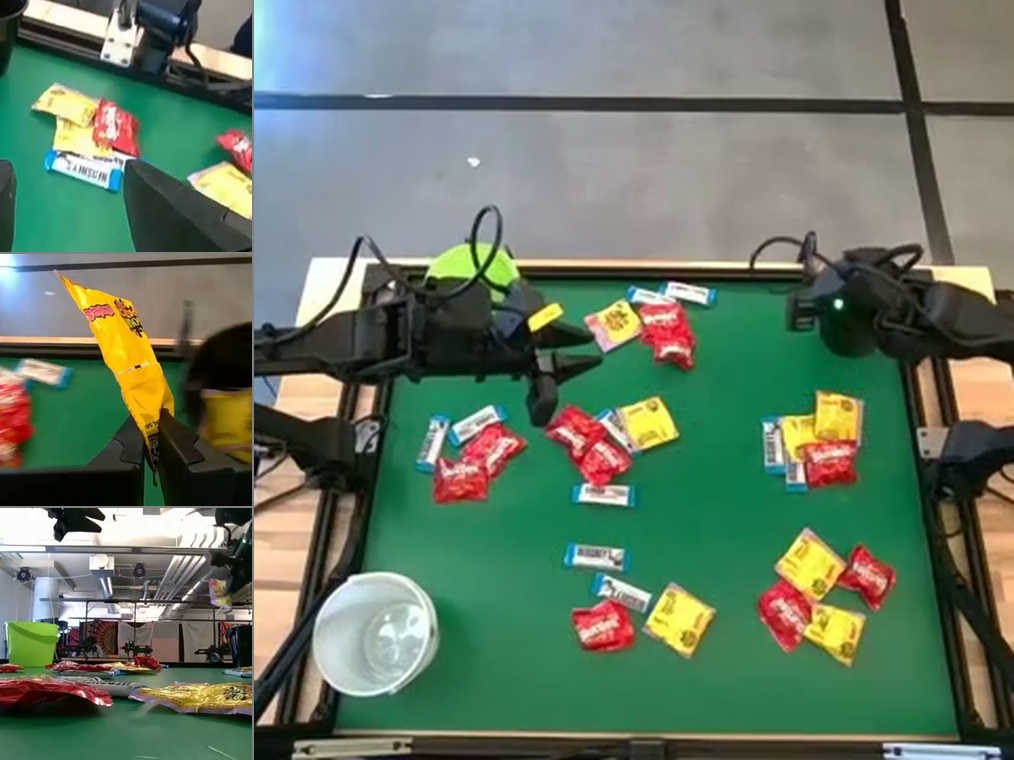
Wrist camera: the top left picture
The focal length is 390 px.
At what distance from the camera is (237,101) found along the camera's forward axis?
67.6 cm

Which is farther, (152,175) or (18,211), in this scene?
(18,211)

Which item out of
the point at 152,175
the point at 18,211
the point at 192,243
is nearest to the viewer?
the point at 192,243

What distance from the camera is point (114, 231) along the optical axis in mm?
452

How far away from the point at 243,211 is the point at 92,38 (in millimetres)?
374

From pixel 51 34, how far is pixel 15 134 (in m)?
0.250

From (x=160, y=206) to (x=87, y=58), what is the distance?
0.589 m

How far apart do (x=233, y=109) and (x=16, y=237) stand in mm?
422

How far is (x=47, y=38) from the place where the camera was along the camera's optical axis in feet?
2.191

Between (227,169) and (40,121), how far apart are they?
0.857 ft

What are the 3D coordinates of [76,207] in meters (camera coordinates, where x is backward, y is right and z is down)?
(-0.456, -0.058, 0.094)

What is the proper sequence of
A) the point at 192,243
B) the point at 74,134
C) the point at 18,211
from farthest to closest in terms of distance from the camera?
the point at 74,134 > the point at 18,211 > the point at 192,243

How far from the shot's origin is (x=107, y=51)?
2.219 ft

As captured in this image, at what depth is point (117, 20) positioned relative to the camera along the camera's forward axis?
762 mm

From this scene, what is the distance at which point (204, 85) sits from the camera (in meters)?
0.675

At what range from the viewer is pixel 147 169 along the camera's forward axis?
0.336 feet

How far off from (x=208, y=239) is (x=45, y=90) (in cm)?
54.1

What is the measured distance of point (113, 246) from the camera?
0.437m

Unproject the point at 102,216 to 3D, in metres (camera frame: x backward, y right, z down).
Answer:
(-0.460, -0.029, 0.103)

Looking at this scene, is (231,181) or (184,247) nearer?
(184,247)

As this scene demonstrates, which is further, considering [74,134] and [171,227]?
[74,134]

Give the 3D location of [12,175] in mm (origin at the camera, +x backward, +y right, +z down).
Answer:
(-99, -30, 13)

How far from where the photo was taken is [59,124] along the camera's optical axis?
533 millimetres
